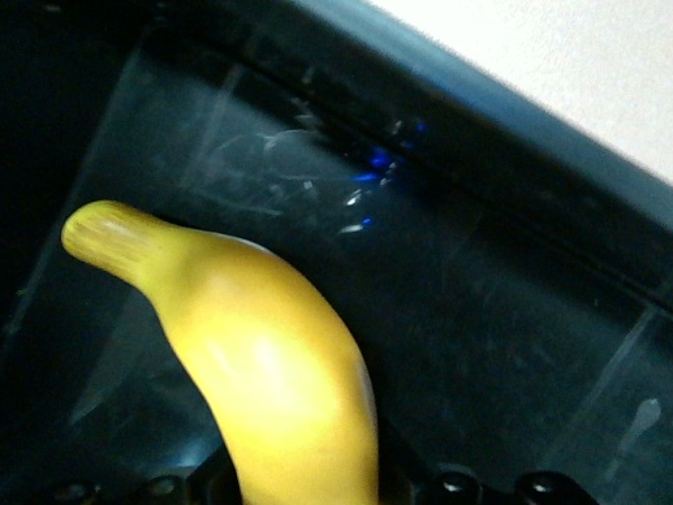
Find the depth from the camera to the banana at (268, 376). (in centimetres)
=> roughly 10.5cm
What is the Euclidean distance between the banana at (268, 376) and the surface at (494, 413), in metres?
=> roughly 0.085m
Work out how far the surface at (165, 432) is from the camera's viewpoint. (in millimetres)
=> roughly 170mm
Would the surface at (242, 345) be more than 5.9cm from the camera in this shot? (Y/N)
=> Y
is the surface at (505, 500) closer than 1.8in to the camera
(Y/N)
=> N
